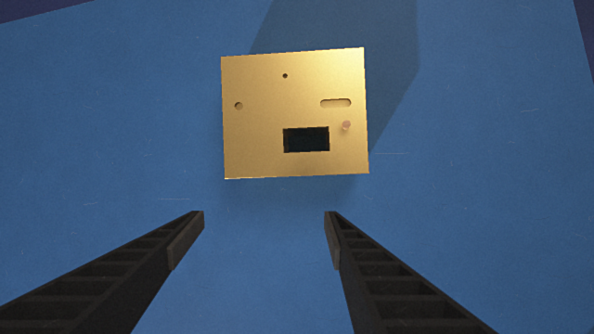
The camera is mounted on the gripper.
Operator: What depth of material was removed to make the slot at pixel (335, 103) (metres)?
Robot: 0.005 meters
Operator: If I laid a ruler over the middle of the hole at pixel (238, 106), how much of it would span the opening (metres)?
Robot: 0.007 meters
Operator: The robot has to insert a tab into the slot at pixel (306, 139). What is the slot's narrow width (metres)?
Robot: 0.020 meters
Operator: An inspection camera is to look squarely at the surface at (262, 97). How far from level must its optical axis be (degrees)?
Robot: 90°
